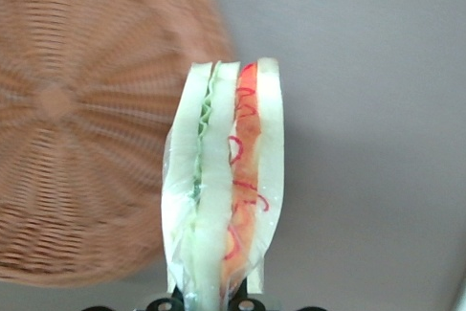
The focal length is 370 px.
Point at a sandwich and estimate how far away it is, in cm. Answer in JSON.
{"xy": [224, 188], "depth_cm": 13.3}
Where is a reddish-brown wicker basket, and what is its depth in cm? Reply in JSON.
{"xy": [42, 105], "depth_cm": 29.9}
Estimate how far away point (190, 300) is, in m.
0.13
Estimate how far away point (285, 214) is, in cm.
32.9
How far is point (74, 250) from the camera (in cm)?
31.0
